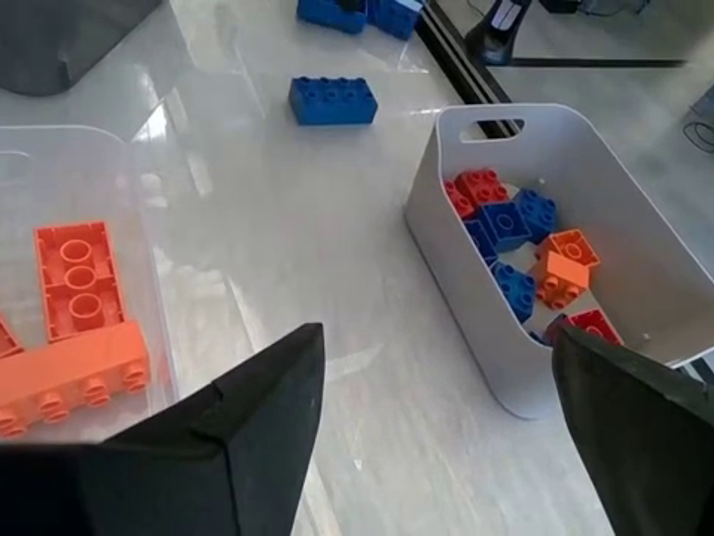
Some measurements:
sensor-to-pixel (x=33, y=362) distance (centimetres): 19.9
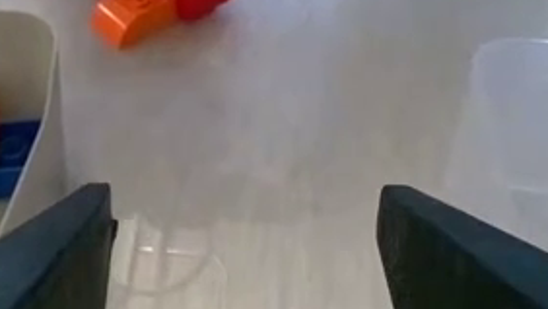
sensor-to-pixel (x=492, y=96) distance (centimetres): 29.0
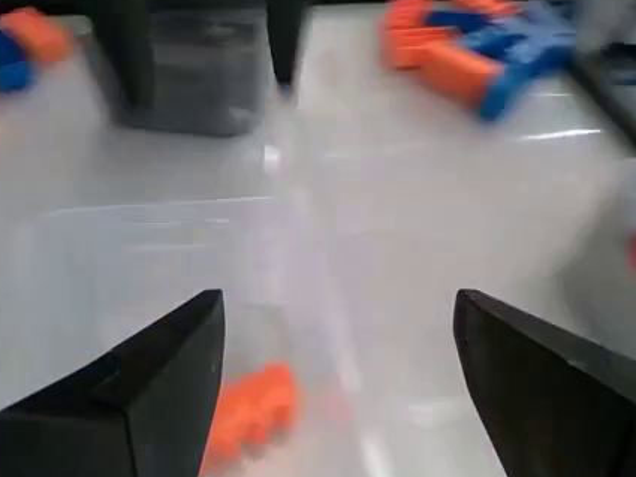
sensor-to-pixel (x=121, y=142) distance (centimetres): 37.1
